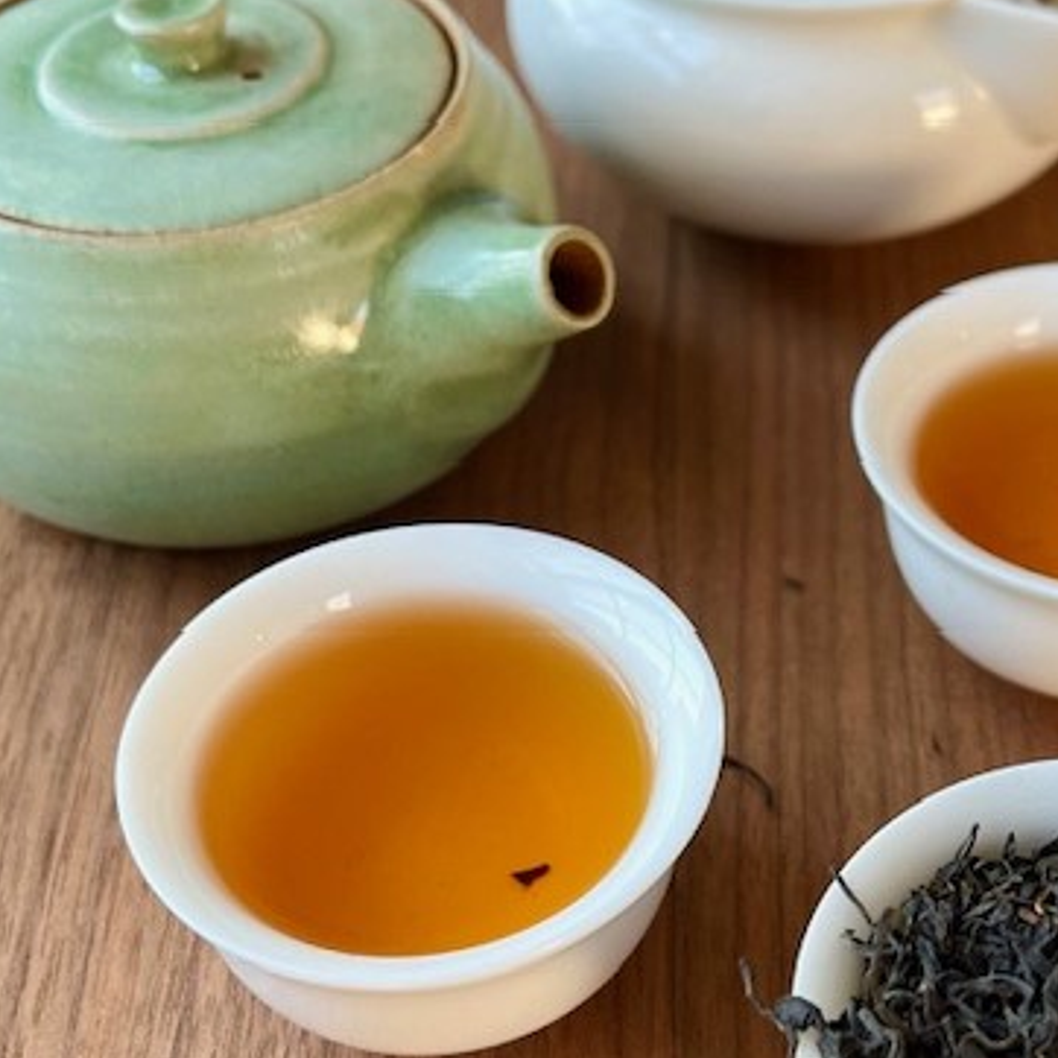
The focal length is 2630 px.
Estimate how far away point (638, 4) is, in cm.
36.1
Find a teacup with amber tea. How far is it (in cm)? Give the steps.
Location: (422, 781)
Opposite edges: (130, 846), (720, 711)
Size in pixels = √((720 − 130)² + (846 − 711)²) = 605 px
Real size ≈ 7.1 cm
Depth = focal length × real size ÷ size in pixels = 2630 × 7.1 ÷ 605 = 30.9 cm
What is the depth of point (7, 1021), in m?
0.31
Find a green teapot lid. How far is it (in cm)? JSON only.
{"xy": [179, 92], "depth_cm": 32.9}
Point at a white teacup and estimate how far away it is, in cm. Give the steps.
Location: (463, 974)
Opposite edges: (141, 869), (720, 694)
Size in pixels = √((720 − 141)² + (869 − 694)²) = 605 px
Real size ≈ 6.8 cm
Depth = focal length × real size ÷ size in pixels = 2630 × 6.8 ÷ 605 = 29.6 cm
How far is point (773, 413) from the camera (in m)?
0.38
